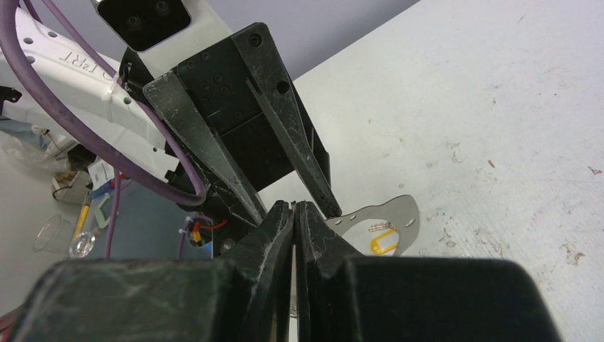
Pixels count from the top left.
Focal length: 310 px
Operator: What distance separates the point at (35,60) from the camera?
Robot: approximately 27.9 centimeters
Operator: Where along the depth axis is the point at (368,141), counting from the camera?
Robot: approximately 48.9 centimeters
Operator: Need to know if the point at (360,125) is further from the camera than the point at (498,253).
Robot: yes
